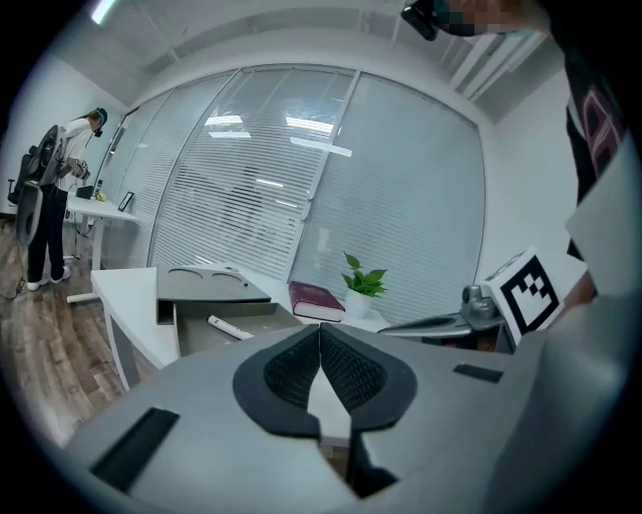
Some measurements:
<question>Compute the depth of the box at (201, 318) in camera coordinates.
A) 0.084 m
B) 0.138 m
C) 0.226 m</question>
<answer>C)</answer>
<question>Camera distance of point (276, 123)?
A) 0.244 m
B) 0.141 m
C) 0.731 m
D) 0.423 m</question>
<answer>C)</answer>
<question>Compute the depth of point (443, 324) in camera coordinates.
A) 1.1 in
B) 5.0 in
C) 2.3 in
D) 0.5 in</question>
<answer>B)</answer>
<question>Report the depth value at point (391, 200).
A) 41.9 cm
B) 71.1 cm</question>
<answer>B)</answer>
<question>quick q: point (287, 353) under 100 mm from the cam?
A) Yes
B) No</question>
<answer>A)</answer>
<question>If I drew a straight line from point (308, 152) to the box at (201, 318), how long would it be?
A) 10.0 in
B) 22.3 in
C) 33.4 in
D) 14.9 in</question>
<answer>C)</answer>
